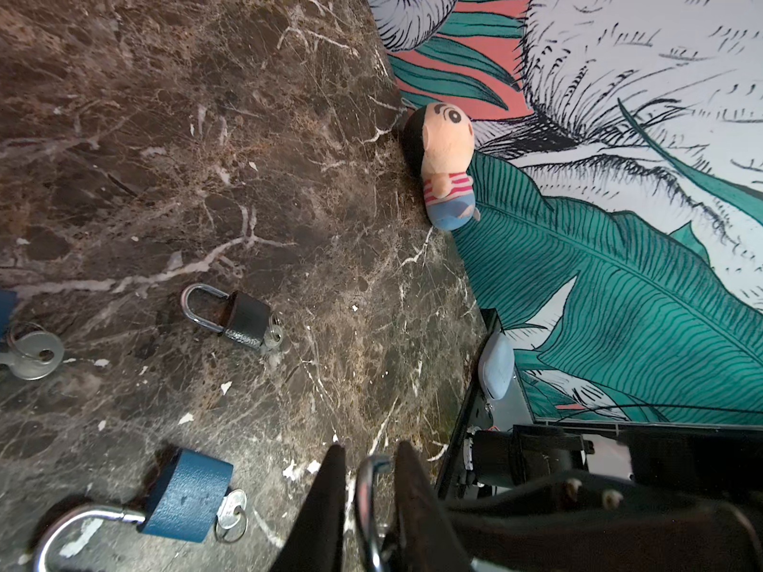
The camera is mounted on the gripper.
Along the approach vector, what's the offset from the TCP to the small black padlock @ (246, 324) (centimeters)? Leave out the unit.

12.4

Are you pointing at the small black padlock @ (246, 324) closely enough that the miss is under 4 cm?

no

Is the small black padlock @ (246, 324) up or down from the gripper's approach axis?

down

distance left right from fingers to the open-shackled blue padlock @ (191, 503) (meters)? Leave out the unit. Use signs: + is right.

-0.093

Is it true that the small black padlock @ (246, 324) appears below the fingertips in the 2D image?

no

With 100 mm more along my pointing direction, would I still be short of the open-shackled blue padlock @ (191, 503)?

no

